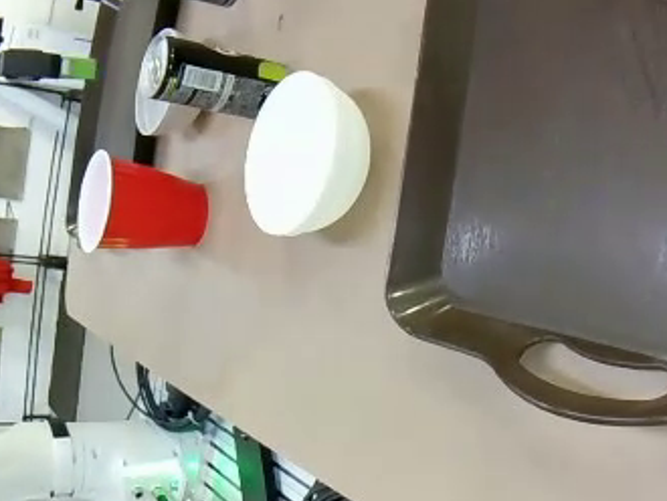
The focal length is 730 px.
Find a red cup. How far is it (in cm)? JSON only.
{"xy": [134, 205], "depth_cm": 64.9}
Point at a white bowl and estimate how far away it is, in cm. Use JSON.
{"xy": [310, 142], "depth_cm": 45.9}
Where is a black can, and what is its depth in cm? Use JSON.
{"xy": [184, 71], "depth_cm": 52.4}
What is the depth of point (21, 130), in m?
3.804
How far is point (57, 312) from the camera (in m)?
4.290
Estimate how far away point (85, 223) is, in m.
0.692
